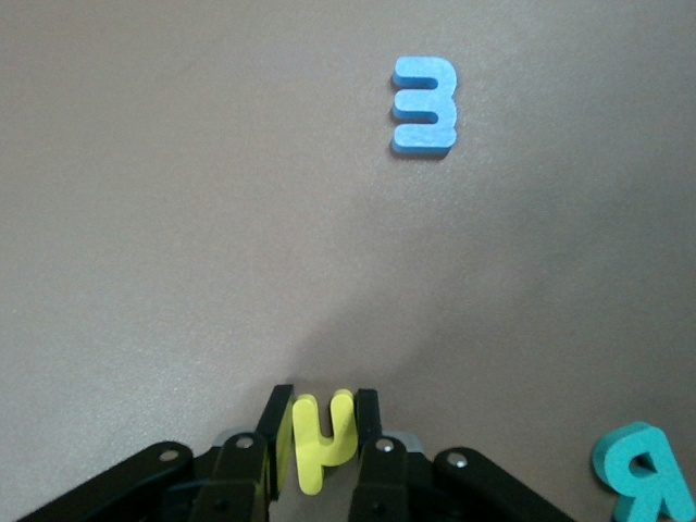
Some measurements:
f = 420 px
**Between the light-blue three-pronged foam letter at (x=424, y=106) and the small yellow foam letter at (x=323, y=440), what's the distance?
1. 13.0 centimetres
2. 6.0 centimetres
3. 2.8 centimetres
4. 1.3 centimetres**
1

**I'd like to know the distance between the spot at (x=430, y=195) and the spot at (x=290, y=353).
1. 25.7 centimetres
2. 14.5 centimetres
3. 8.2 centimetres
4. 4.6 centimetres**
3

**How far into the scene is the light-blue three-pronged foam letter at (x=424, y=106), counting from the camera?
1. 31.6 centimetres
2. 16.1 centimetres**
2

